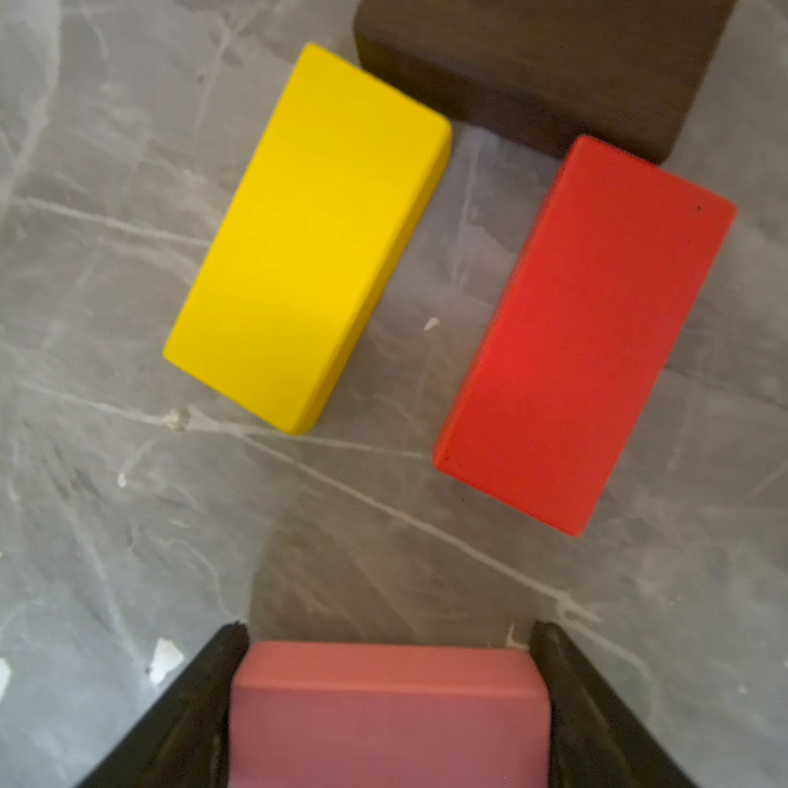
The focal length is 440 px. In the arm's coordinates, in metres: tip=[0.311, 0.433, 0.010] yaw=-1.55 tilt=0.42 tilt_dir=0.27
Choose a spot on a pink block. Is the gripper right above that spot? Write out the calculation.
Pink block: pixel (387, 717)
Going straight down, the gripper lands at: (381, 649)
Gap right in the image ≈ 0.003 m
Gap up in the image ≈ 0.003 m
Image right, in the arm's axes = (cos(yaw), sin(yaw)) = (cos(-1.55), sin(-1.55)) = (0.021, -1.000)
Image up, in the arm's axes = (-sin(yaw), cos(yaw)) = (1.000, 0.021)
Move = gap right × image right + gap up × image up = 0.003 × (0.021, -1.000) + 0.003 × (1.000, 0.021) = (0.003, -0.003) m
New position = tip + move = (0.311, 0.433) + (0.003, -0.003) = (0.314, 0.430) m
Distance to move = √(0.003² + (-0.003)²) = 0.004 m
Lined up (within 0.02 m)? 0.004 < 0.02, so yes
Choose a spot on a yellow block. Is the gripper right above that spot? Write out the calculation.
Yellow block: pixel (308, 238)
Going straight down, the gripper lands at: (381, 649)
Gap right in the image ≈ -0.010 m
Gap up in the image ≈ 0.075 m
Image right, in the arm's axes = (cos(yaw), sin(yaw)) = (cos(-1.55), sin(-1.55)) = (0.021, -1.000)
Image up, in the arm's axes = (-sin(yaw), cos(yaw)) = (1.000, 0.021)
Move = gap right × image right + gap up × image up = -0.010 × (0.021, -1.000) + 0.075 × (1.000, 0.021) = (0.075, 0.012) m
New position = tip + move = (0.311, 0.433) + (0.075, 0.012) = (0.386, 0.445) m
Distance to move = √(0.075² + 0.012²) = 0.076 m
Lined up (within 0.02 m)? 0.076 ≥ 0.02, so no
